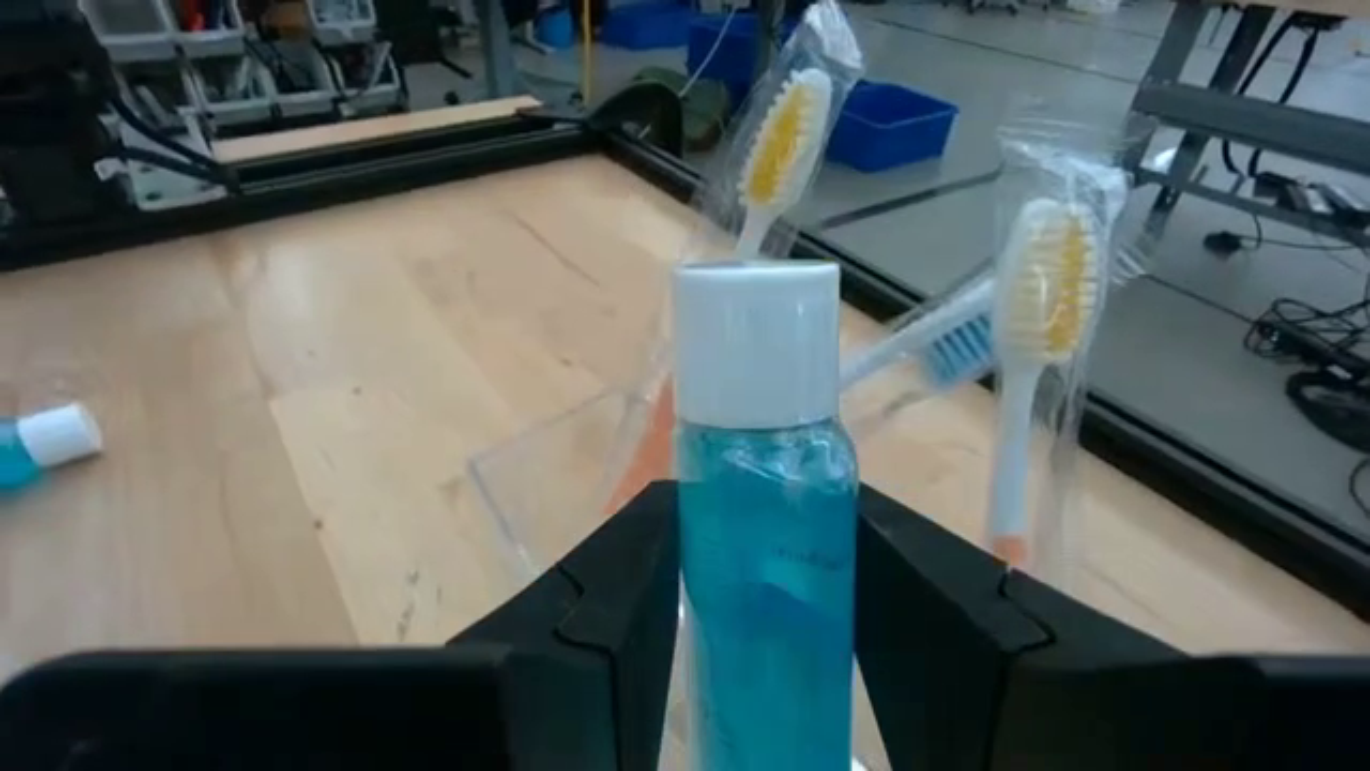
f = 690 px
Ignore everything else; how wide is the white cap seen at <754, 333>?
Answer:
about 2.1 cm
What's the 3D distance the toothbrush seen at <786, 146> to the white cap seen at <754, 333>?
Answer:
about 7.2 cm
Work out which of the toothbrush seen at <786, 146> and the white cap seen at <754, 333> is closer to the camera.
Answer:
the white cap
